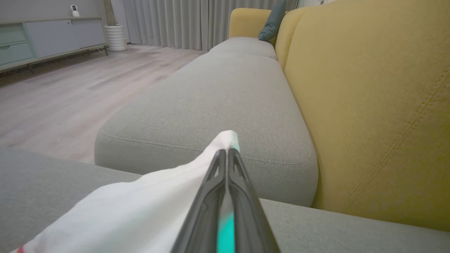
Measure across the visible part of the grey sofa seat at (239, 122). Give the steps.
True span ≈ 50.2 cm
Edges: (132, 101), (309, 136)
Span in pixels = √((309 - 132)² + (136 - 101)²) = 180 px
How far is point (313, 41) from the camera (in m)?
0.66
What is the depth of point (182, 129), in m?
0.41
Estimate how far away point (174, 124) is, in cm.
41.9
